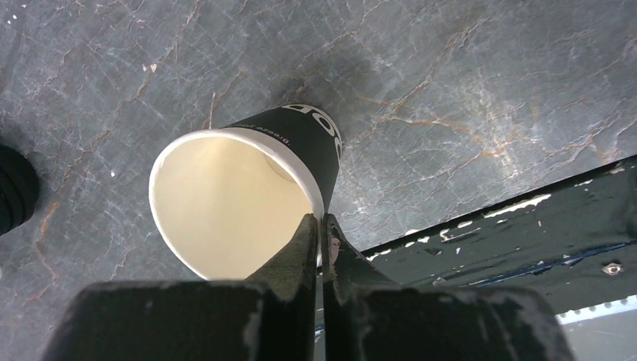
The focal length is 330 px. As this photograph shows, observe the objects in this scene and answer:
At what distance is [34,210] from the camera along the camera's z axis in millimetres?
322

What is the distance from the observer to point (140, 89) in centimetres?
25.0

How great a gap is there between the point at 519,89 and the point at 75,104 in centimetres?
33.5

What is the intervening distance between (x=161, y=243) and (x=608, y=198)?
1.222ft

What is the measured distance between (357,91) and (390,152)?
0.165ft

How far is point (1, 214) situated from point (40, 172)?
4.8cm

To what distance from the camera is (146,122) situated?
26.1 centimetres

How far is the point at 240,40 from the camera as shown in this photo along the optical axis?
222 mm

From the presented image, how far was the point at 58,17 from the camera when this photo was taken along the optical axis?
0.24 metres

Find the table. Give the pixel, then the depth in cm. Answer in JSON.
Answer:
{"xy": [466, 90], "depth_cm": 21.3}

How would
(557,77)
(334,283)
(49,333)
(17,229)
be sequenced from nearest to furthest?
(334,283)
(557,77)
(17,229)
(49,333)

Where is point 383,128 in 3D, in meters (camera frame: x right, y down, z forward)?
(0.043, -0.037, 0.232)

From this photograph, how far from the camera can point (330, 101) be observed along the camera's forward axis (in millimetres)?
230

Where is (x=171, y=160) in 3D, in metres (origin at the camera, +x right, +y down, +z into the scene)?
(-0.069, -0.009, 0.146)

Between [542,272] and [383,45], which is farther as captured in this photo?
[542,272]

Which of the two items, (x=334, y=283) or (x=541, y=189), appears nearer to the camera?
(x=334, y=283)

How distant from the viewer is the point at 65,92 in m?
0.26

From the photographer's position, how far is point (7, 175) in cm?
27.6
